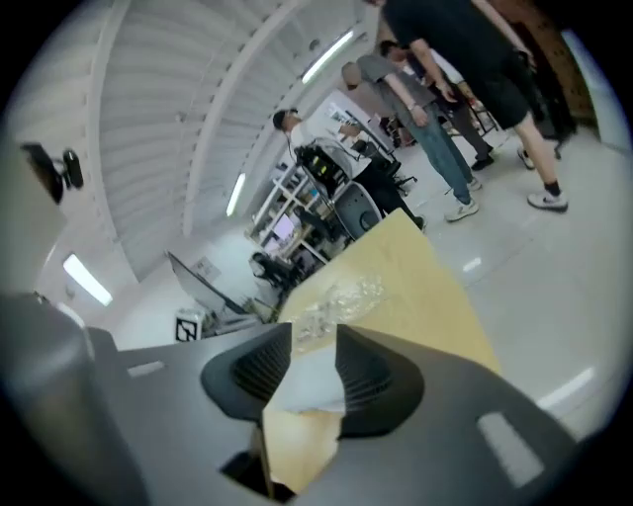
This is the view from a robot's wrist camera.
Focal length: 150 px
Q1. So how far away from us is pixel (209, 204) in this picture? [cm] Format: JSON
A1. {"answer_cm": 320.1}

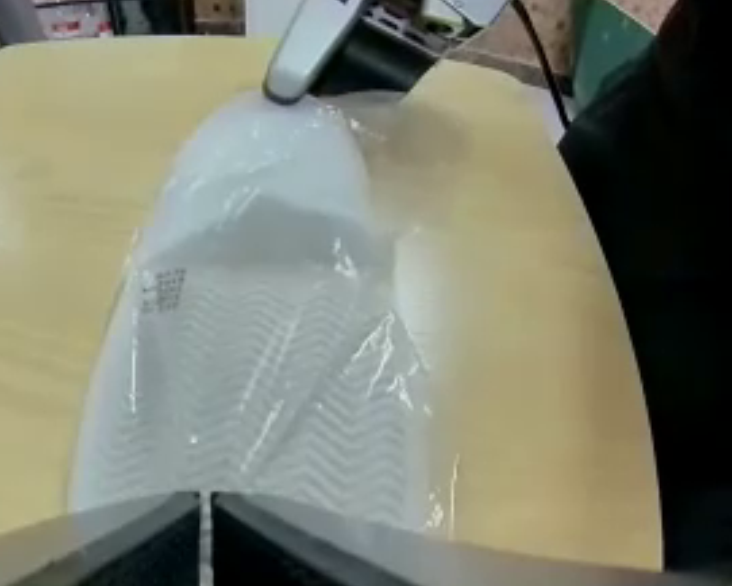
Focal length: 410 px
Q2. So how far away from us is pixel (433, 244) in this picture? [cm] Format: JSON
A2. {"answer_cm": 23.1}

